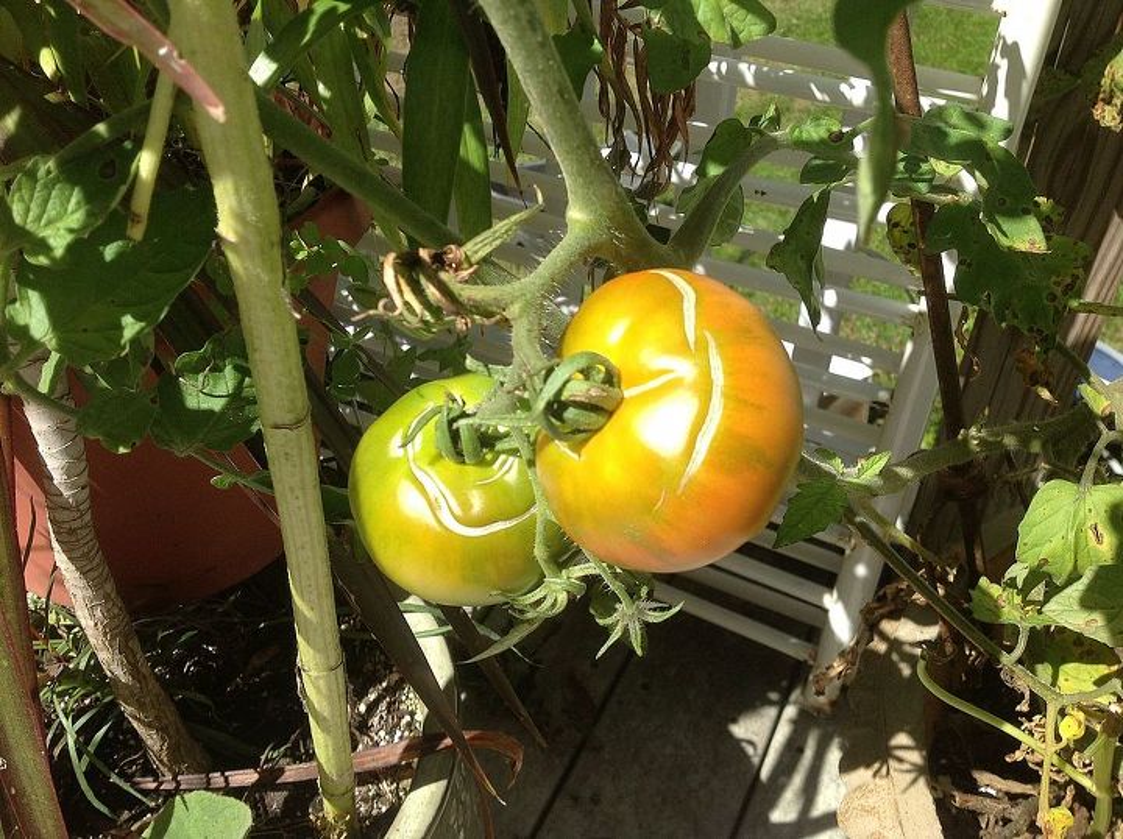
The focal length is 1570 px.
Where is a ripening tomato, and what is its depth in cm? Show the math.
Position in the image: (677, 426)
Endpoints: (649, 569), (702, 276)
Size in the image = sqrt((702 - 649)**2 + (569 - 276)**2) = 298 px
Actual size ~ 8.1 cm
Distance from the camera = focal length * actual size / size in the image = 1570 * 8.1 / 298 = 42.7 cm
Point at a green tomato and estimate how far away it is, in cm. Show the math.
Position in the image: (443, 506)
Endpoints: (387, 410), (498, 601)
Size in the image = sqrt((498 - 387)**2 + (601 - 410)**2) = 221 px
Actual size ~ 6.8 cm
Distance from the camera = focal length * actual size / size in the image = 1570 * 6.8 / 221 = 48.3 cm
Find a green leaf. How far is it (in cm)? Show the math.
Position in the image: (114, 281)
Endpoints: (24, 340), (212, 214)
Size in the image = sqrt((212 - 24)**2 + (340 - 214)**2) = 226 px
Actual size ~ 6.7 cm
Distance from the camera = focal length * actual size / size in the image = 1570 * 6.7 / 226 = 46.5 cm
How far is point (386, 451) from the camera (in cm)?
49.1
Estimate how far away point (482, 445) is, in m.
0.471
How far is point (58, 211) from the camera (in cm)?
44.6
